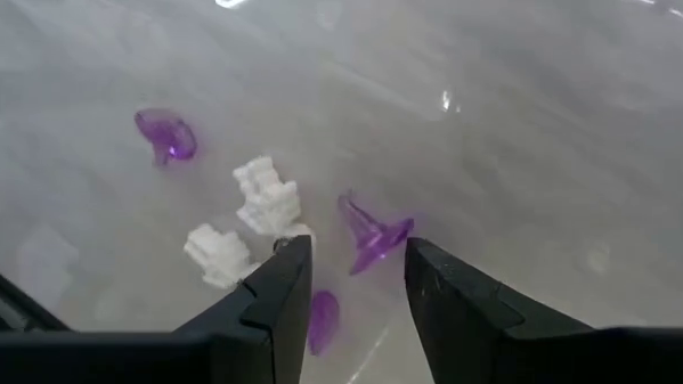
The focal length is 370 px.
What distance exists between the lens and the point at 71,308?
0.629ft

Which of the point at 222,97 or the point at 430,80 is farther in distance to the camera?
the point at 222,97

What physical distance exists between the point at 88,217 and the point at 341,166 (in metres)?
0.128

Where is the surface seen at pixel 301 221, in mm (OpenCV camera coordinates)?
(-13, 10, 121)

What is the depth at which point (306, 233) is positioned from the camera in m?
0.120

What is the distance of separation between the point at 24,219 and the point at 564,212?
237mm

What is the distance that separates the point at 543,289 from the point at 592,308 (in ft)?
0.039

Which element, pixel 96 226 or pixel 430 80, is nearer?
pixel 430 80

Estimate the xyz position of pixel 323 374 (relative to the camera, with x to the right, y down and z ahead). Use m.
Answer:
(-0.007, 0.068, 0.137)

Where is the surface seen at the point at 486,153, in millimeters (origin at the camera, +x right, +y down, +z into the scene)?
(36, -10, 94)

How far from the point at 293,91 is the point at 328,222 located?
0.041 meters

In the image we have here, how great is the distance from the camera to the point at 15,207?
7.24 inches

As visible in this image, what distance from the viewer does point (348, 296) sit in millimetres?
123

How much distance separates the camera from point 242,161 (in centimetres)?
12.2

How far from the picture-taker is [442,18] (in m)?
0.089

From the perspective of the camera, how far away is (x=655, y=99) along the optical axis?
0.079 m

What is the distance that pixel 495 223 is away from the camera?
98 mm

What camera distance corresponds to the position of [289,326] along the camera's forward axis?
0.069 metres

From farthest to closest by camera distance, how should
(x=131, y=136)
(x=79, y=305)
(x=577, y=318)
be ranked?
(x=79, y=305)
(x=131, y=136)
(x=577, y=318)

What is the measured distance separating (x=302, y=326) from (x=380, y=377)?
0.188ft

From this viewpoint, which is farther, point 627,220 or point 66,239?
point 66,239

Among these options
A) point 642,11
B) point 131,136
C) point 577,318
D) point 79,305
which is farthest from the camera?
point 79,305
